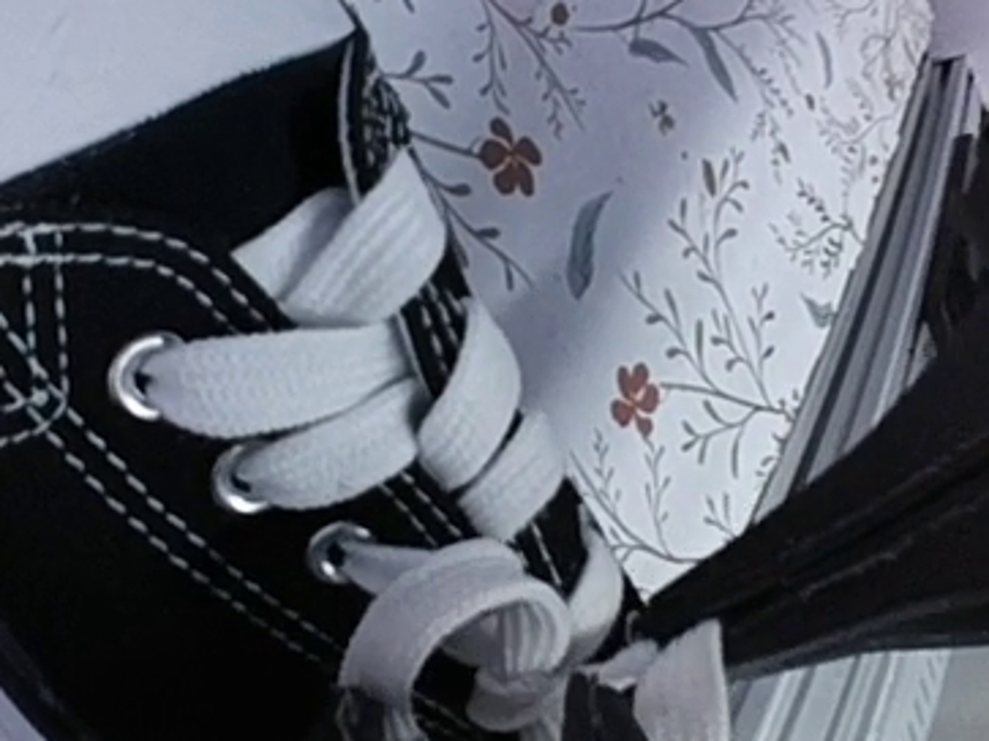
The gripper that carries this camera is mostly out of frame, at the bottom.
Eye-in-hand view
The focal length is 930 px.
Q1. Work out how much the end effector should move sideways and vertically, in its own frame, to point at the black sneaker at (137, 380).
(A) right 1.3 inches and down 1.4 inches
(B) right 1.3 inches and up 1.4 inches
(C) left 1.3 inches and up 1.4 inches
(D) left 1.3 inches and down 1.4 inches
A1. C

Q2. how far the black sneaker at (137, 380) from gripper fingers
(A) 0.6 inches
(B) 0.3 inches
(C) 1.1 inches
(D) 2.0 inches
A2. D

